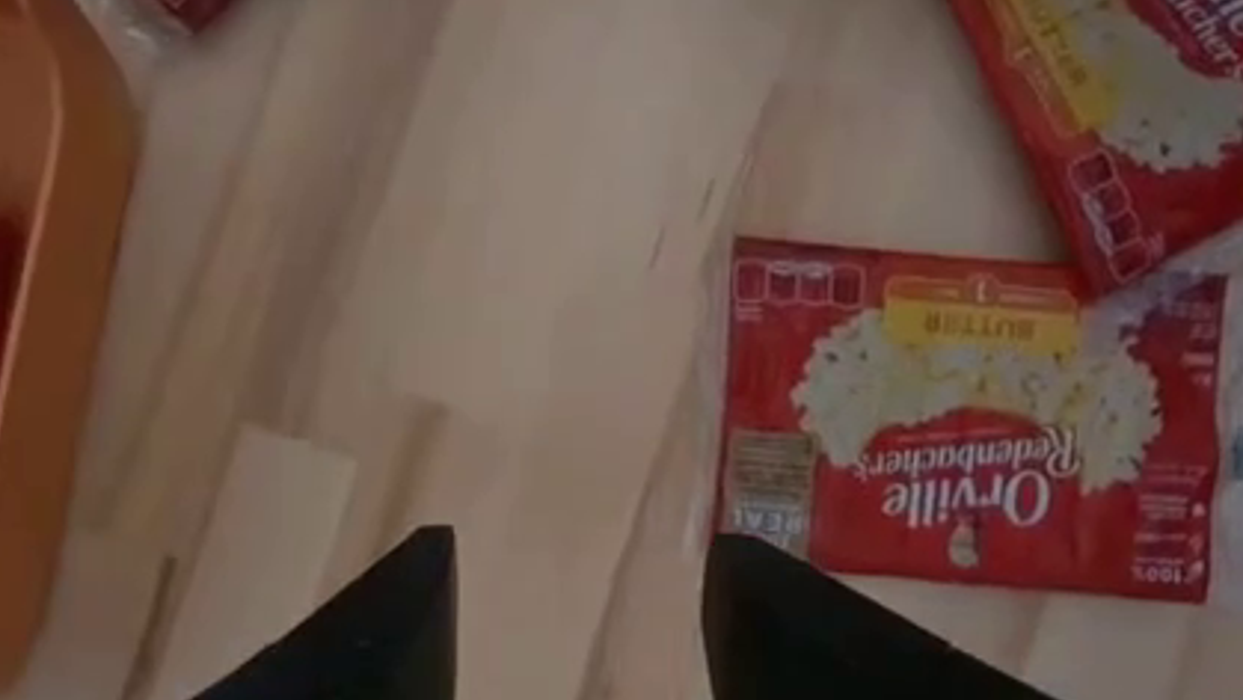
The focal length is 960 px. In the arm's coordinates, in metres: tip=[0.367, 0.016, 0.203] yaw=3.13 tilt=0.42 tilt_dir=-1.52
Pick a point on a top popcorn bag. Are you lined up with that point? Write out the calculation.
Top popcorn bag: pixel (1164, 72)
Going straight down, the gripper lands at: (558, 515)
Error right in the picture ≈ 0.191 m
Error up in the picture ≈ 0.140 m
Picture right, in the arm's axes = (cos(yaw), sin(yaw)) = (cos(3.13), sin(3.13)) = (-1.000, 0.012)
Picture up, in the arm's axes = (-sin(yaw), cos(yaw)) = (-0.012, -1.000)
Move = error right × picture right + error up × picture up = 0.191 × (-1.000, 0.012) + 0.140 × (-0.012, -1.000) = (-0.193, -0.138) m
Target = tip + move = (0.367, 0.016) + (-0.193, -0.138) = (0.174, -0.122) m
Length of the move = √((-0.193)² + (-0.138)²) = 0.237 m
Lined up (within 0.02 m)? 0.237 ≥ 0.02, so no
